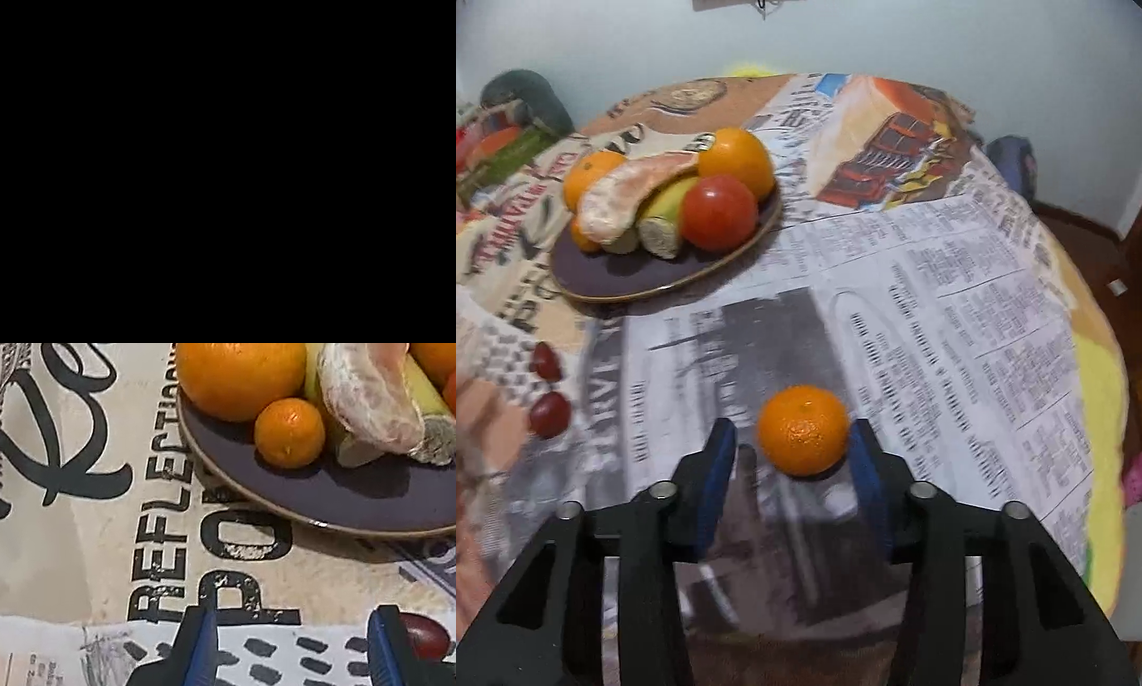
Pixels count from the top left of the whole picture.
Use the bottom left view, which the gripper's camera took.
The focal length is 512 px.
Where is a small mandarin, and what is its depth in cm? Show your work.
Position in the image: (289, 430)
Edge pixels: (253, 434), (325, 434)
Apparent span = 325 - 253 = 72 px
Physical span ≈ 3.4 cm
Distance from the camera = focal length * physical span / apparent span = 512 * 3.4 / 72 = 24.2 cm
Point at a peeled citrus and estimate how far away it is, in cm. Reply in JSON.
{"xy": [366, 394], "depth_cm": 21.7}
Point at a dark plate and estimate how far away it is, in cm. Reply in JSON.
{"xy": [377, 496], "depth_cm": 24.9}
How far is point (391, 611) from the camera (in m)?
0.114
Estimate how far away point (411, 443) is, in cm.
22.3
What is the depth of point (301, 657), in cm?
19.0
